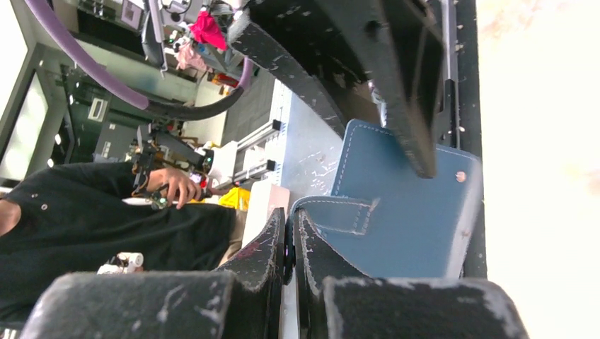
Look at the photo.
Prompt: From this vantage point, how far off is pixel 116,116?
Response: 544.3 cm.

Prompt: distance from camera to pixel 550,304?
Response: Close to 28.7 cm.

Prompt: How much farther from the camera is pixel 233,157 than pixel 289,50?
Response: That's about 91.3 cm.

Prompt: depth from camera for pixel 553,299
Response: Estimated at 28.6 cm.

Prompt: checking depth order, pixel 523,294 or pixel 117,54 nearer the camera?
Response: Pixel 523,294, by the look of it.

